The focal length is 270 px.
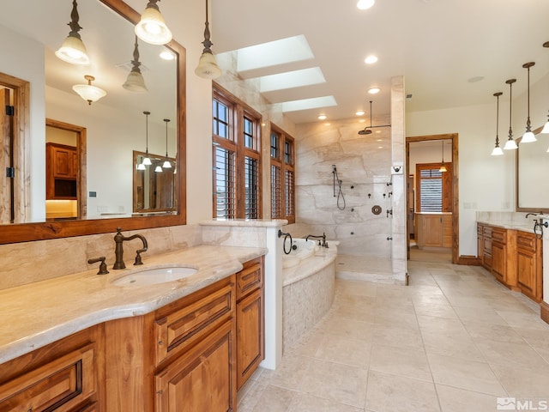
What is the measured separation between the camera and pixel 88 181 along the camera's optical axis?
1.47 meters

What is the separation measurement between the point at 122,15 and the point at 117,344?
1.89 metres

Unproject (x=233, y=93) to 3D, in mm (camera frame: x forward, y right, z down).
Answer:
(3760, -574, -1589)

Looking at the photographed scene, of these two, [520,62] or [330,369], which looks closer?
[330,369]

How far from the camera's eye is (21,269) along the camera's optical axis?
116 cm

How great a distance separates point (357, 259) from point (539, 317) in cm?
276

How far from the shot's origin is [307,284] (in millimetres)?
2699

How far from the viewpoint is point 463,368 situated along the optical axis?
6.57ft

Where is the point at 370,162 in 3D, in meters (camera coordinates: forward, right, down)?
(5.74, 2.06, -0.93)

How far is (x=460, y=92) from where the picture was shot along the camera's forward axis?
4605 millimetres

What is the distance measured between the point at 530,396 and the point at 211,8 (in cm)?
394

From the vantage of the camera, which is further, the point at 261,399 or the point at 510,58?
the point at 510,58

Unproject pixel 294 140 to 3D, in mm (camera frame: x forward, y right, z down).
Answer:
(6320, 477, -1554)

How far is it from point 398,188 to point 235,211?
248 centimetres

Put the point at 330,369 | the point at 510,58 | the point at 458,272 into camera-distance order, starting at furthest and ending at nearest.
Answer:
the point at 458,272
the point at 510,58
the point at 330,369

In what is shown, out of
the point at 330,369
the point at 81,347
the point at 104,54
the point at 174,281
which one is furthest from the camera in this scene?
the point at 330,369

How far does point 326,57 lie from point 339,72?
0.49 meters

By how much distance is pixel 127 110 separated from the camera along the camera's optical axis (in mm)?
1720

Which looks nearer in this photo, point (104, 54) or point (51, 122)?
point (51, 122)

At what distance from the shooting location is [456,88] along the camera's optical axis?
4.46 m

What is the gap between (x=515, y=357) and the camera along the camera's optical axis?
84.3 inches

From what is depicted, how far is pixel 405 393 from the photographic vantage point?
1.76 meters

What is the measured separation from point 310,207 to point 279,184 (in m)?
1.19
